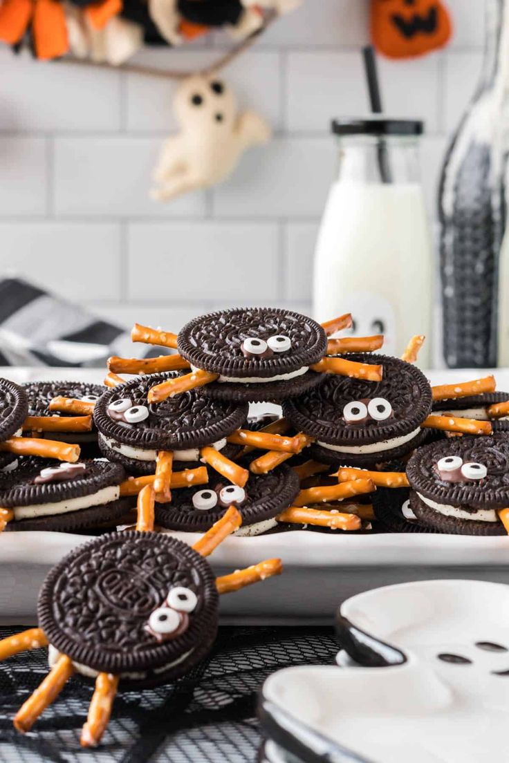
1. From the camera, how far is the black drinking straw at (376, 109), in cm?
Around 67.3cm
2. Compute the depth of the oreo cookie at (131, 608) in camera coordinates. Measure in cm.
Around 35.7cm
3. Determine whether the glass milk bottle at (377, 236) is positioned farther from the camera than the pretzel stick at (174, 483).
Yes
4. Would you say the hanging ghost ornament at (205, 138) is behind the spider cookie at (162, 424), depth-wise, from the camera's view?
Yes
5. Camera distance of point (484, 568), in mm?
Around 390mm
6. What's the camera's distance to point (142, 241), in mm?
Around 1002mm
